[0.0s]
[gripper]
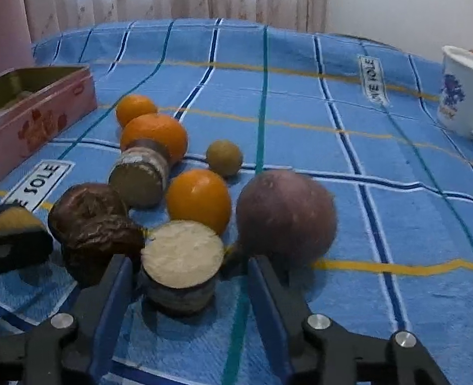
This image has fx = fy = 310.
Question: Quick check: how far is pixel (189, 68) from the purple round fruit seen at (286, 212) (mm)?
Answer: 341 mm

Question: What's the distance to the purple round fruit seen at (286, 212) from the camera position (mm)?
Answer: 122 mm

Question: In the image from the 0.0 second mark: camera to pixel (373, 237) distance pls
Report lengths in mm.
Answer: 167 mm

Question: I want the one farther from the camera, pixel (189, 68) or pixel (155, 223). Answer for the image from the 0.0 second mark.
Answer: pixel (189, 68)

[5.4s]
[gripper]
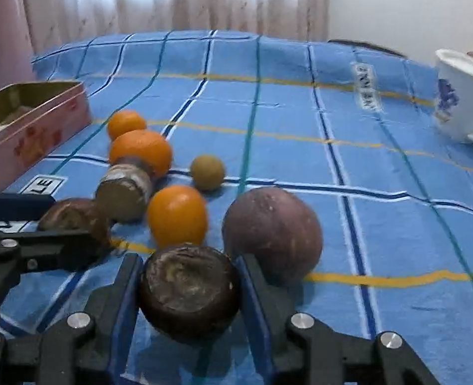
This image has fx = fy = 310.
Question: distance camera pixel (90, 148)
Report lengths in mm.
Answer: 256 mm

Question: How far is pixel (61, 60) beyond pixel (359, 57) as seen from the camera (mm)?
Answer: 78 mm

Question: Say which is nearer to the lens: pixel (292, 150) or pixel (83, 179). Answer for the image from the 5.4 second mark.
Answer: pixel (83, 179)

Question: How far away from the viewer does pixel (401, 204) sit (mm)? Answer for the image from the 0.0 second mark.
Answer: 190 mm

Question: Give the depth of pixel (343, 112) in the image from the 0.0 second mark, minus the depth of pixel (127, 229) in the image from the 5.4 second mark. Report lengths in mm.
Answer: 133 mm

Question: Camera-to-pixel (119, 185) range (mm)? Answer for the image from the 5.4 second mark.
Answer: 168 mm

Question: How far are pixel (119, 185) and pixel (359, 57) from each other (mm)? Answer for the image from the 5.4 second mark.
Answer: 392 mm

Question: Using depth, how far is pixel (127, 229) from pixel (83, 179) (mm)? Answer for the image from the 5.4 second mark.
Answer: 73 mm

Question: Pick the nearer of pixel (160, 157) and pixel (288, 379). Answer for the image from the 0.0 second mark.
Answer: pixel (288, 379)

